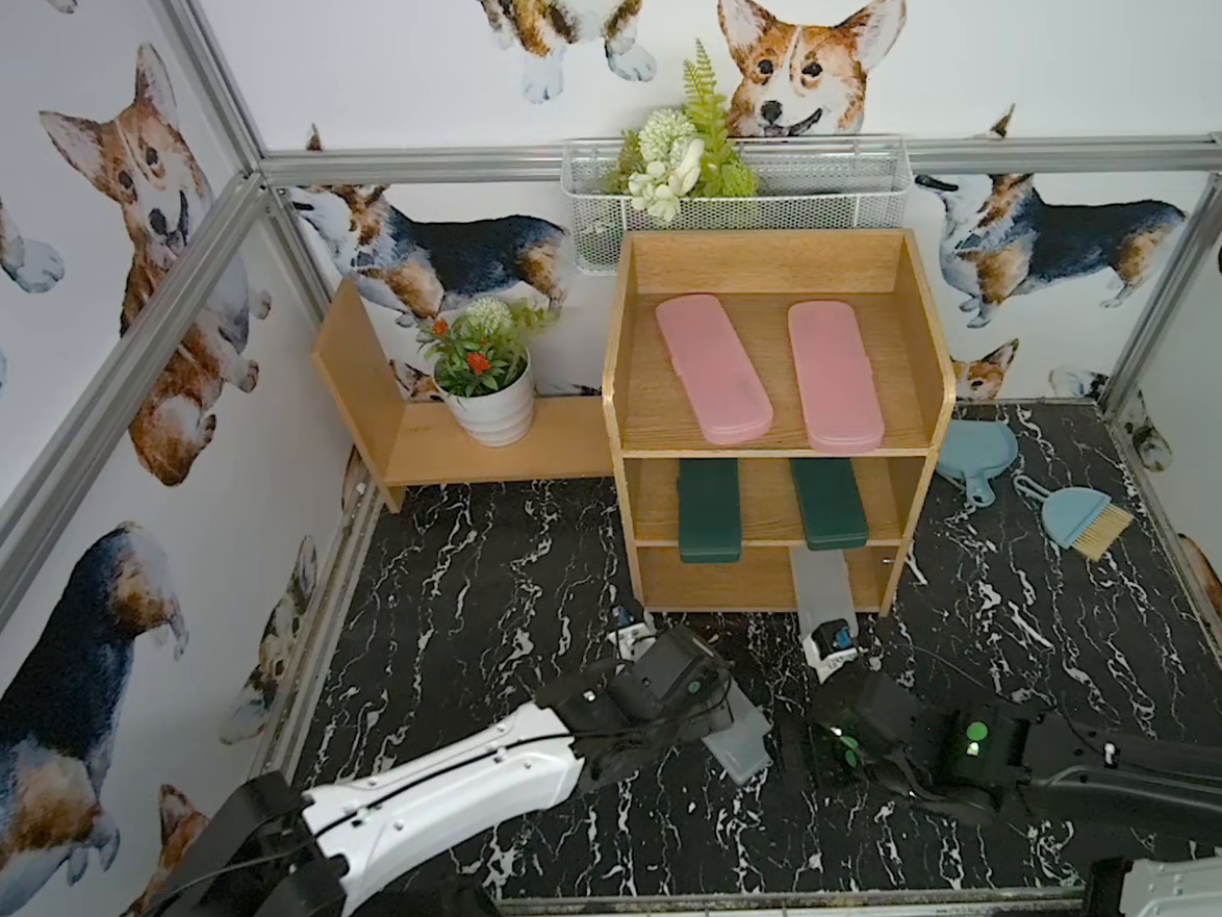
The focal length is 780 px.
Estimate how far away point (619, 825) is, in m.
0.841
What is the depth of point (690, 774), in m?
0.878
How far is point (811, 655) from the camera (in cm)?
75.7
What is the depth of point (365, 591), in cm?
103.7
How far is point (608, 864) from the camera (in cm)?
81.6
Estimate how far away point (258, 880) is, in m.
0.463
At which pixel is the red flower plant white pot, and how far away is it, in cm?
(483, 366), 99.5 cm
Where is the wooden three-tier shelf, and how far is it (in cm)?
(902, 342), 86.2 cm
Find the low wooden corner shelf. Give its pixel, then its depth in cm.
(409, 442), 111.7 cm
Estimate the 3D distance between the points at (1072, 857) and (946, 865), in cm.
13.3
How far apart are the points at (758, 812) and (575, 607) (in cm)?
35.0
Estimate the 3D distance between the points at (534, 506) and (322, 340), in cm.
35.7
